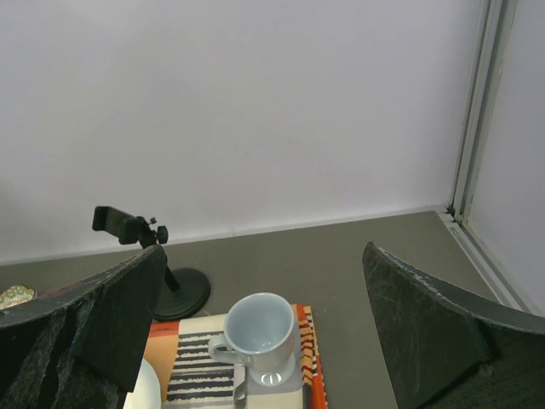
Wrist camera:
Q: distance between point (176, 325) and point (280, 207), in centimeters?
30.8 centimeters
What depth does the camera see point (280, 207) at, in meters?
0.702 meters
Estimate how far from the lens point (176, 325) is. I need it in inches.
20.4 inches
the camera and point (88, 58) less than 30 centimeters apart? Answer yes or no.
no
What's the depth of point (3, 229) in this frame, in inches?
28.7 inches
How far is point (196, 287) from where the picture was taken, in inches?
22.7 inches
